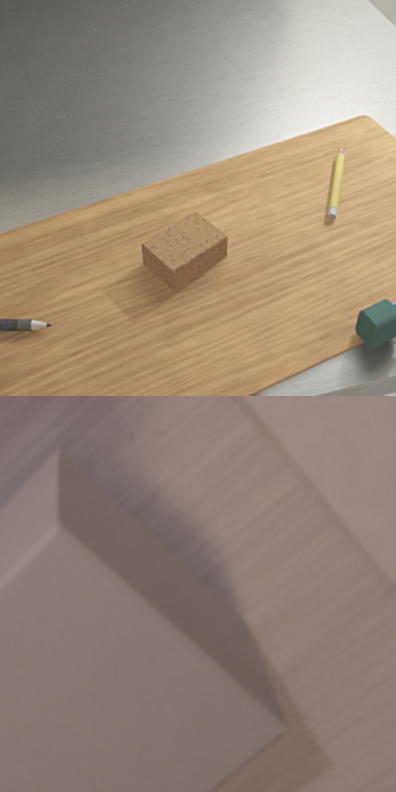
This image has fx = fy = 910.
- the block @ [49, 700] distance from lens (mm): 150
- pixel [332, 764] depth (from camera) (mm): 218
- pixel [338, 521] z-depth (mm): 195
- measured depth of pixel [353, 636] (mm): 205
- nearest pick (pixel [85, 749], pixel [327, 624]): pixel [85, 749]
